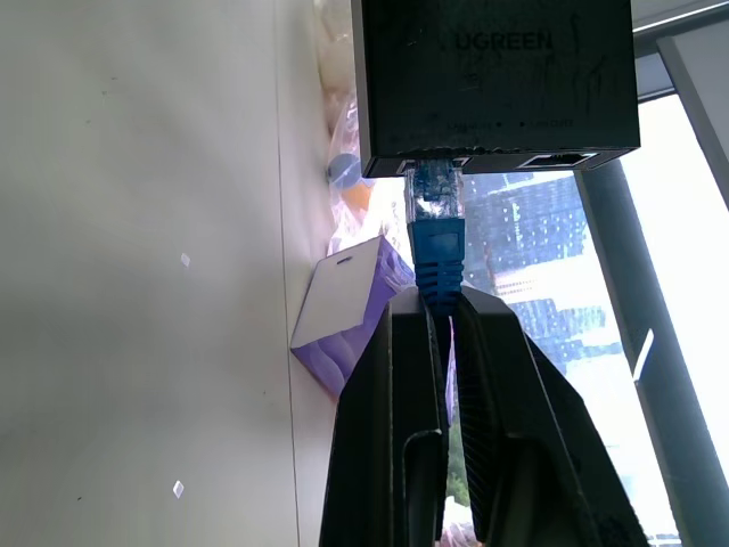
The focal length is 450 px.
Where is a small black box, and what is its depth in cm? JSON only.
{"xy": [492, 75], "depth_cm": 8.4}
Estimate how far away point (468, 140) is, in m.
0.08
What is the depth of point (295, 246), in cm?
33.8
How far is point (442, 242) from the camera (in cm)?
9.1
